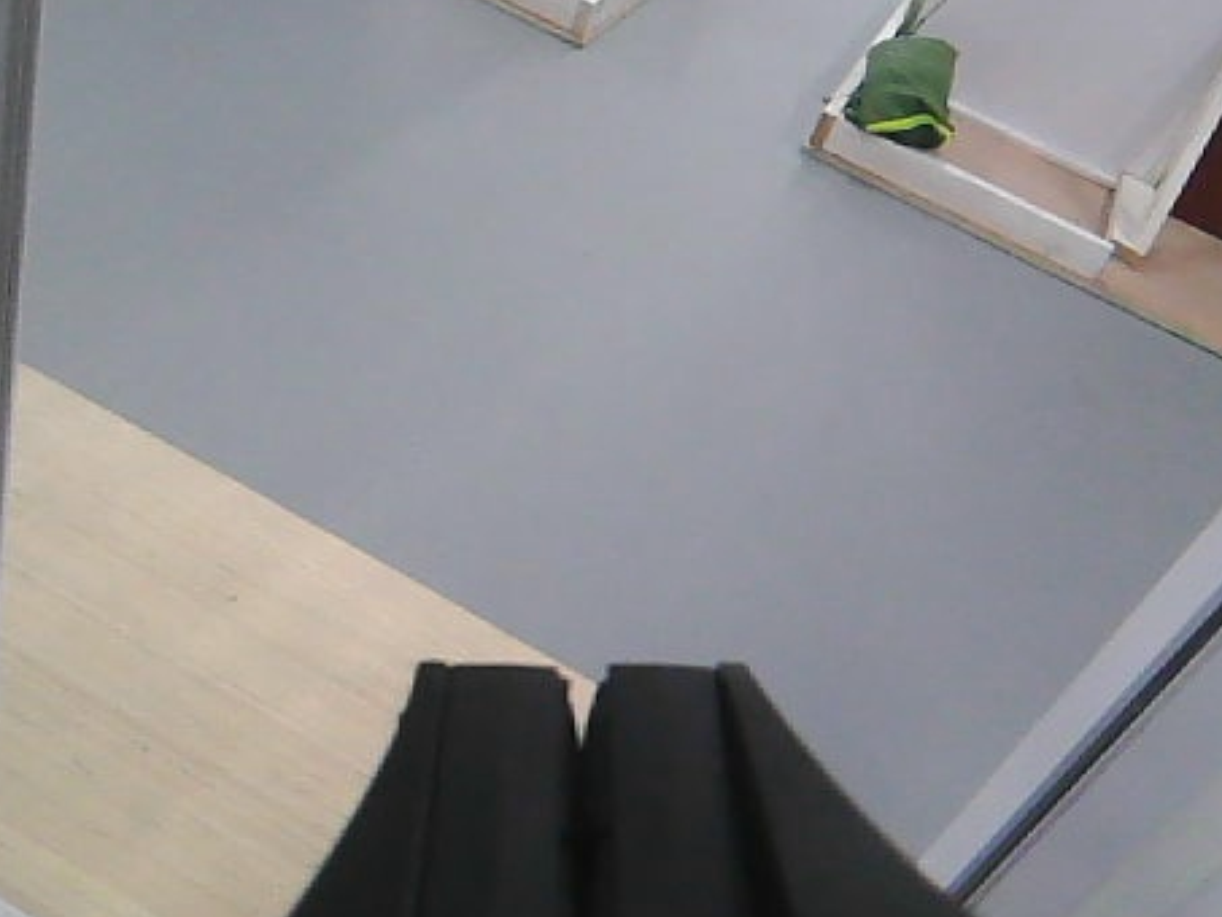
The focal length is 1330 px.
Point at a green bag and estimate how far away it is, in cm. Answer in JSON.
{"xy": [896, 101], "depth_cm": 269.9}
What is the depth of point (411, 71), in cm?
248.5
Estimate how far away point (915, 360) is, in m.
2.267
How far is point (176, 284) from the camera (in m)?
1.793
